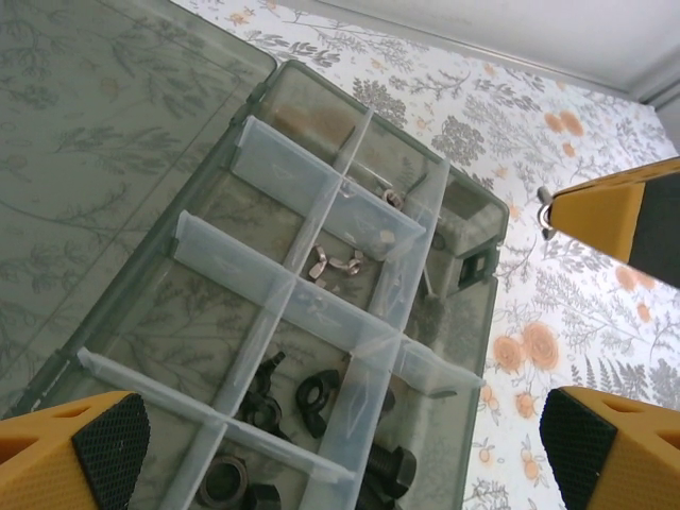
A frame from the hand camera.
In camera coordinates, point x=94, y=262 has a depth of 22.5cm.
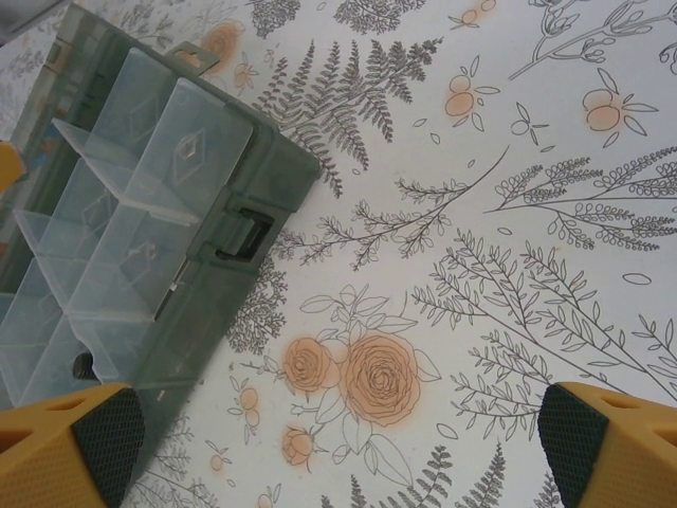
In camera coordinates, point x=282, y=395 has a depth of 21.4cm.
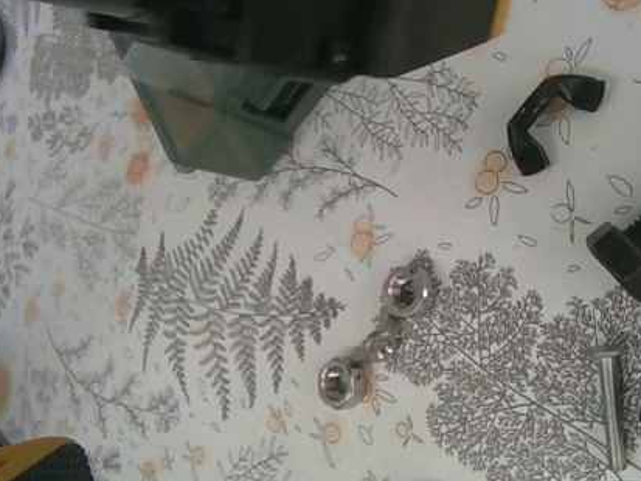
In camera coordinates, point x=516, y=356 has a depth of 20.4cm.
